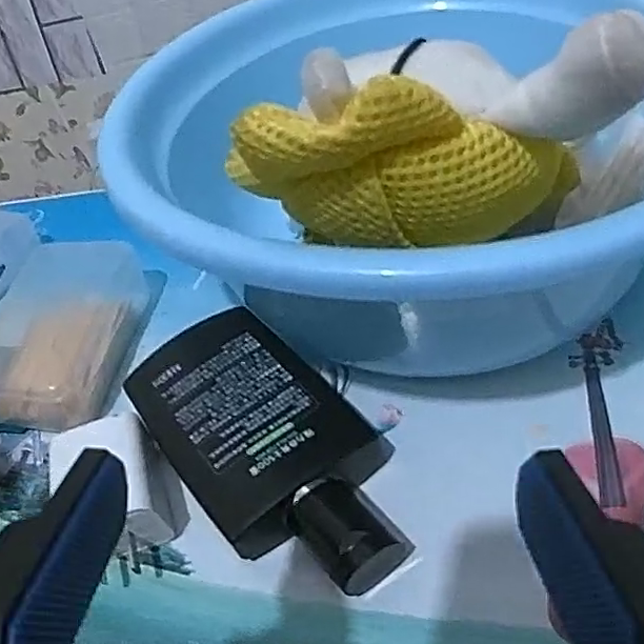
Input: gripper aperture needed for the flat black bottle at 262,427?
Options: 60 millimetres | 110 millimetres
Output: 60 millimetres
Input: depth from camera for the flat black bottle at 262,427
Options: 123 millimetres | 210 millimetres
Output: 210 millimetres
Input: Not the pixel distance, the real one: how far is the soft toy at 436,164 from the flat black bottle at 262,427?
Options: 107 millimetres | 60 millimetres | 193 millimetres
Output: 107 millimetres
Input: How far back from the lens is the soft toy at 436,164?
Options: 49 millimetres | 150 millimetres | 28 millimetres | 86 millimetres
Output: 150 millimetres
